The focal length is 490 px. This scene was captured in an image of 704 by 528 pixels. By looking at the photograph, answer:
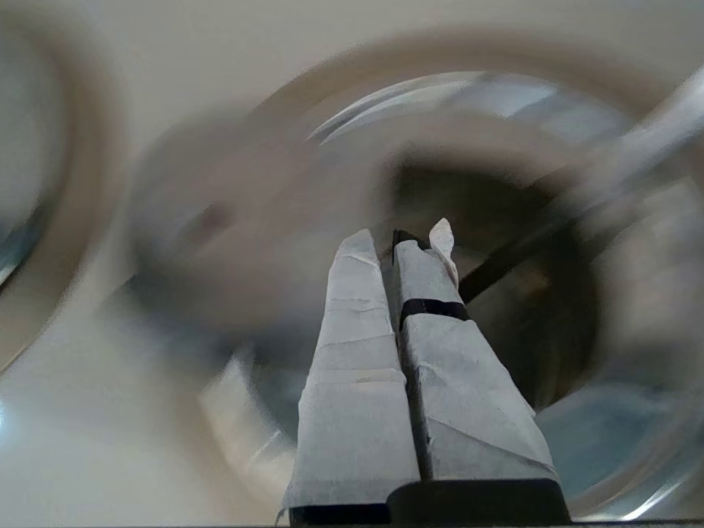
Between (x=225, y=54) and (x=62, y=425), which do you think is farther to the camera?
(x=225, y=54)

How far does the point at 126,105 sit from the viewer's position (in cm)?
31.6

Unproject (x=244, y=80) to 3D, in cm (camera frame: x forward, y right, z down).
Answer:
(31.2, -6.9, -11.7)

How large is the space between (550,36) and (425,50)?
0.07 meters

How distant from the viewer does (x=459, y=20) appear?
1.008 feet

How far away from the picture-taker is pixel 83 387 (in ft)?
0.85

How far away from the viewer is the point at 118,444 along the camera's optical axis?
0.24 metres

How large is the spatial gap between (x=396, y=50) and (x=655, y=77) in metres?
0.15

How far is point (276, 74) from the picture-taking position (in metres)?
0.31

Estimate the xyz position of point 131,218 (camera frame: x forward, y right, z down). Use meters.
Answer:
(0.289, -0.131, -0.027)

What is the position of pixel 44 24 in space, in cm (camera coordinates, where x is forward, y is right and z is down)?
(34.5, -21.9, -17.0)

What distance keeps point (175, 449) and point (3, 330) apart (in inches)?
5.16

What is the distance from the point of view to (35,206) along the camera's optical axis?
0.30 m

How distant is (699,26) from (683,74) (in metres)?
0.03

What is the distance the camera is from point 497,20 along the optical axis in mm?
304

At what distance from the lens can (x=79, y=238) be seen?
293 mm

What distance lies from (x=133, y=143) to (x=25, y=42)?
0.417ft

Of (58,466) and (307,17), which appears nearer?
(58,466)

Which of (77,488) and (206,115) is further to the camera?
(206,115)

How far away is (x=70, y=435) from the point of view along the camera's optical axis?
248mm

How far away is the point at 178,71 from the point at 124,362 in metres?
0.19
